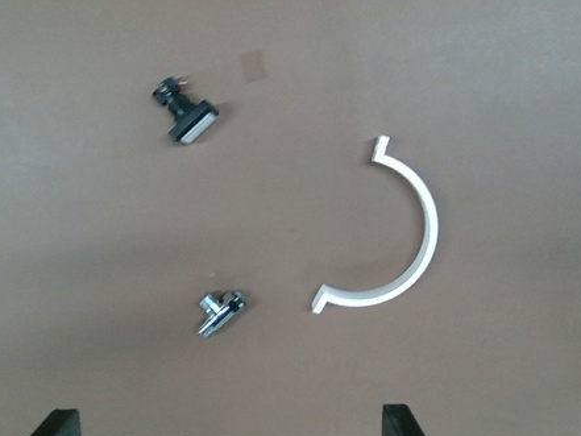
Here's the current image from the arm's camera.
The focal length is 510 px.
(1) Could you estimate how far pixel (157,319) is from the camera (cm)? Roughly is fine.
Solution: Seen from the camera, pixel (157,319) lies at a depth of 56cm.
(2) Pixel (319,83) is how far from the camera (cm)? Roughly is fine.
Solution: Pixel (319,83) is at a depth of 52cm.
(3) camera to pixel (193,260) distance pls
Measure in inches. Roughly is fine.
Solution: The range from the camera to pixel (193,260) is 21in.
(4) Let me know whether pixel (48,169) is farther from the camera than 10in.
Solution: yep
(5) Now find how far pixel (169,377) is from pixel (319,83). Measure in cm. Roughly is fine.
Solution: The distance separating pixel (319,83) and pixel (169,377) is roughly 36cm.
